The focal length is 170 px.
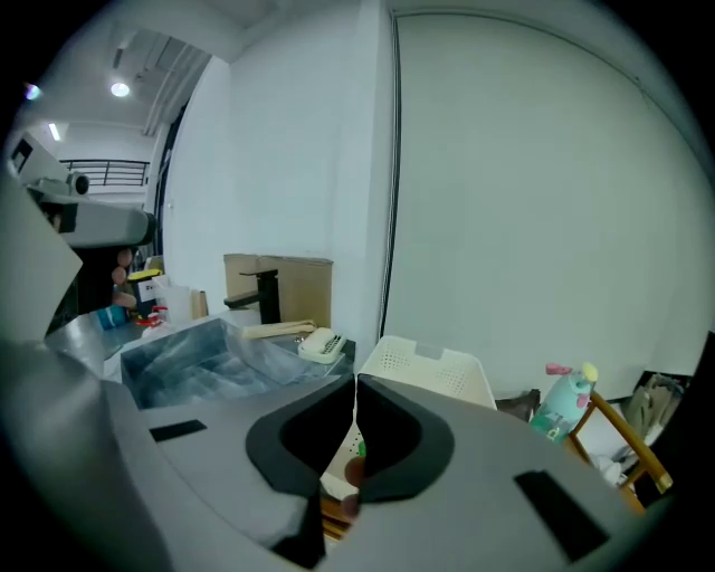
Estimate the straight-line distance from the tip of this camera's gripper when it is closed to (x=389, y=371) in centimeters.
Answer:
39.2

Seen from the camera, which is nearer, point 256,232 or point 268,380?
point 268,380

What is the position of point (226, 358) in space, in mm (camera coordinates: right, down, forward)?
(-458, 237, 469)

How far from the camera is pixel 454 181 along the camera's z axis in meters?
0.46

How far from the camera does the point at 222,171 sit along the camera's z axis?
62.1 cm

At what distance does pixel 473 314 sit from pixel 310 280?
0.56 meters

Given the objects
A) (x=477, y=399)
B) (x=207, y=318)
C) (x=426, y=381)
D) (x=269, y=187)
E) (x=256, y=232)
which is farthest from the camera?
(x=256, y=232)

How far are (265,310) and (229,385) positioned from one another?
0.24 metres

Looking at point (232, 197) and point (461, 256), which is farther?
point (232, 197)

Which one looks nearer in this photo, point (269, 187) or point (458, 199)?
point (458, 199)

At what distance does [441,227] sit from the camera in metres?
0.51

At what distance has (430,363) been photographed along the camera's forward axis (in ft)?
1.32

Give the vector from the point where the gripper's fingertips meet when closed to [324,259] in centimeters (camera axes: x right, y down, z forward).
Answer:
(-8.6, -13.5, 34.5)

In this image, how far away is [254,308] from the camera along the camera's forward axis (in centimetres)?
59.3

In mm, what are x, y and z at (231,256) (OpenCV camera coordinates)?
(-566, -149, 639)

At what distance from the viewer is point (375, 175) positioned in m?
0.40

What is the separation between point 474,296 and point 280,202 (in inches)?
29.26

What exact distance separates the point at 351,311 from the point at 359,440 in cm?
30.9

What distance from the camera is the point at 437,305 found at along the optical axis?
0.57m

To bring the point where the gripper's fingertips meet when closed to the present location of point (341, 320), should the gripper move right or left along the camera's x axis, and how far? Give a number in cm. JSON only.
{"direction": "left", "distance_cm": 4.2}

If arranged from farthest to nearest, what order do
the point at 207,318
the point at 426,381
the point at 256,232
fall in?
the point at 256,232 > the point at 207,318 > the point at 426,381

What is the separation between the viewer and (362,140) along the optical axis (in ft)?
1.15

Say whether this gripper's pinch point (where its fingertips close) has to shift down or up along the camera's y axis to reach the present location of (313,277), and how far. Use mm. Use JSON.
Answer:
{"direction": "up", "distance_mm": 87}

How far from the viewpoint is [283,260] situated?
1.653ft

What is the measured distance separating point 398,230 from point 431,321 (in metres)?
0.35

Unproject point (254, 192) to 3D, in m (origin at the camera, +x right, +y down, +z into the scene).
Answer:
(-0.418, -0.389, 0.554)

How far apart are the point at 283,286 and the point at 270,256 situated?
0.12 metres
